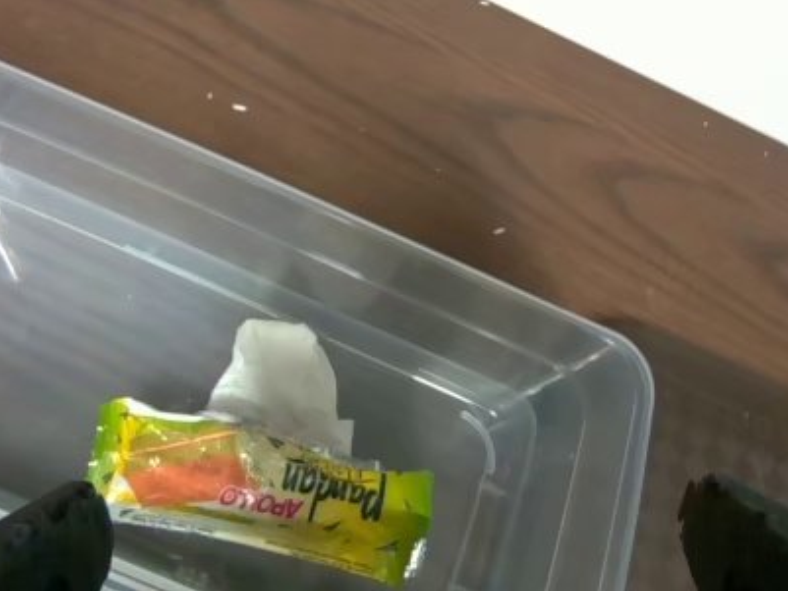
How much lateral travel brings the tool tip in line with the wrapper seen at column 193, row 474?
3.0 inches left
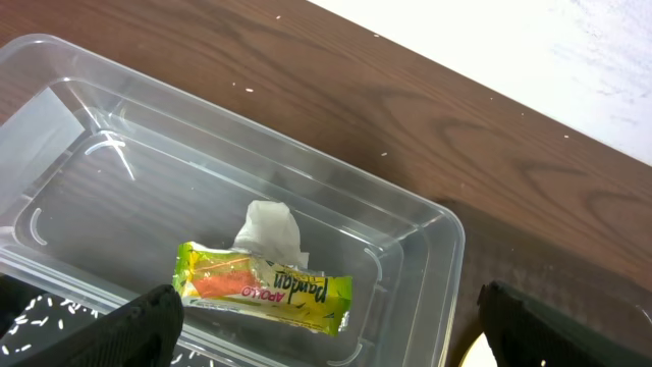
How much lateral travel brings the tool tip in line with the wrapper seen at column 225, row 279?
3.0 inches left
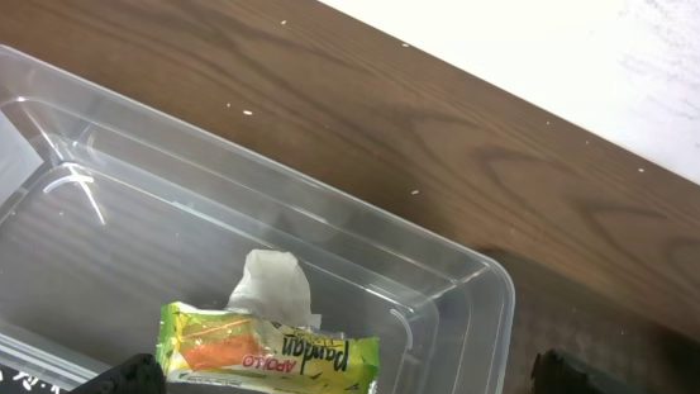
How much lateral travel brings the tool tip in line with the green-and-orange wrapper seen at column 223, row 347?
2.8 inches left
